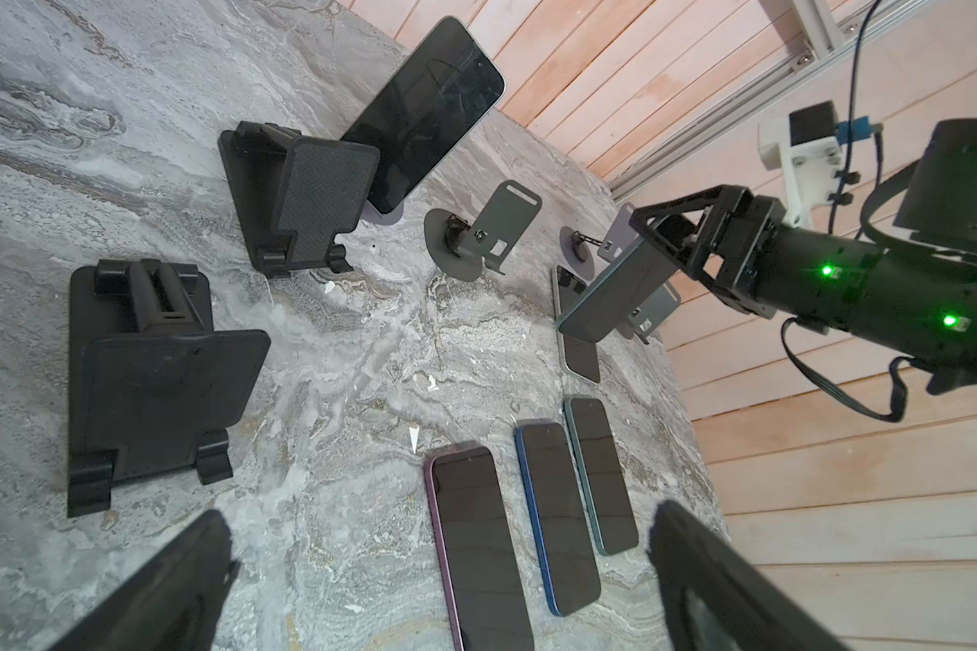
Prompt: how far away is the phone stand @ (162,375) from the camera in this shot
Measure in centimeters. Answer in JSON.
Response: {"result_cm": 18.3}

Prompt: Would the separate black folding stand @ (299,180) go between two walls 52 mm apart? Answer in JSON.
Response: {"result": false}

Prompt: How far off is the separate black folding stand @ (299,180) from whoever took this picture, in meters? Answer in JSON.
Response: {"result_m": 0.279}

